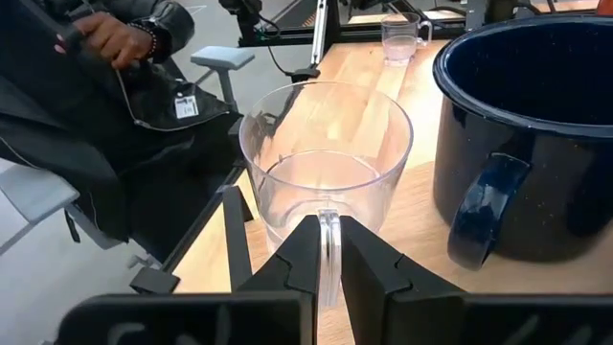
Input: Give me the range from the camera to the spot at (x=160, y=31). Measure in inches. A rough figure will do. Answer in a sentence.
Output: Seen from the camera, the spot at (x=160, y=31) lies at a depth of 34 inches.
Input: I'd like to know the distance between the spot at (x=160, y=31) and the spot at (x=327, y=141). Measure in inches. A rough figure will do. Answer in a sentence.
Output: The actual distance between the spot at (x=160, y=31) and the spot at (x=327, y=141) is close to 36 inches.
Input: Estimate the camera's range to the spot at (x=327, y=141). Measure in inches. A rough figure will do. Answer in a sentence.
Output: From the lens, the spot at (x=327, y=141) is about 6 inches away.
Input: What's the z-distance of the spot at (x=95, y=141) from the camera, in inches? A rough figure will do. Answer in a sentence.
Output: Looking through the camera, the spot at (x=95, y=141) is about 33 inches away.
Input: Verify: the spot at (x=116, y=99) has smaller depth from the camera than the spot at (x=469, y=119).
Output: No.
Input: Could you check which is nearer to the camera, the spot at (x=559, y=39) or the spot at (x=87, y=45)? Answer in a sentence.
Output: For the spot at (x=559, y=39) versus the spot at (x=87, y=45), closer to the camera is the spot at (x=559, y=39).
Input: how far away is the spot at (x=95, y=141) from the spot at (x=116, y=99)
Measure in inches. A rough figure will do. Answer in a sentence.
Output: The distance separating the spot at (x=116, y=99) and the spot at (x=95, y=141) is roughly 5 inches.
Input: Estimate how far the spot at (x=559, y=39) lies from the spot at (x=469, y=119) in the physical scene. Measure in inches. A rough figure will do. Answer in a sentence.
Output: distance from the spot at (x=469, y=119) to the spot at (x=559, y=39) is roughly 3 inches
